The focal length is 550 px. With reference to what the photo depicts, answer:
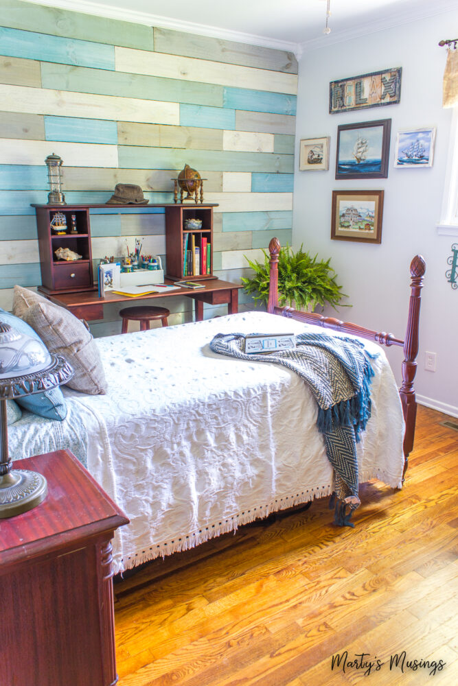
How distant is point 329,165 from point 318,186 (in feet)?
0.66

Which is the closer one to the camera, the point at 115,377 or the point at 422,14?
the point at 115,377

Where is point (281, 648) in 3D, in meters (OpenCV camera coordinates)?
(0.17, 0.96, 1.72)

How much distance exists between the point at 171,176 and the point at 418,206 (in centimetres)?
171

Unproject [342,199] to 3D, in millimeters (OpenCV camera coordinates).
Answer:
(859, -1079, 4117)

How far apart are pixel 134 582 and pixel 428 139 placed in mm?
3044

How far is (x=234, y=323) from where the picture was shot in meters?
2.88

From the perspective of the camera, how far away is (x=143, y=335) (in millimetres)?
2652

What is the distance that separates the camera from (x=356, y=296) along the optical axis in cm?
418

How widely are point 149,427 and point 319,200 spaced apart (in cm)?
306

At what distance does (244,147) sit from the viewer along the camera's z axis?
4195 mm

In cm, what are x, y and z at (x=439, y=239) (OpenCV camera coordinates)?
(135, -66, 350)

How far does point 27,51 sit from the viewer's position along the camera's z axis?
3.19 meters

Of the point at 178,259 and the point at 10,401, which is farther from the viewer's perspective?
the point at 178,259

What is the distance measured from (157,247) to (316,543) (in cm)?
247

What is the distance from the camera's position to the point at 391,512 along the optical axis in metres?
2.45

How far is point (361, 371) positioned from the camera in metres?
2.26

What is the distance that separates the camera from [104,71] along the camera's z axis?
3484 millimetres

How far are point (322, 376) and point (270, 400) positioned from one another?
249 millimetres

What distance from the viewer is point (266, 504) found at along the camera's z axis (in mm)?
2178

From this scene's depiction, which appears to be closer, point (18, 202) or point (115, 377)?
point (115, 377)

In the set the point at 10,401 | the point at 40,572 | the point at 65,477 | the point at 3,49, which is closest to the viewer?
the point at 40,572

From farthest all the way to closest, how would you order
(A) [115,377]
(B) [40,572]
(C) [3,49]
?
(C) [3,49]
(A) [115,377]
(B) [40,572]
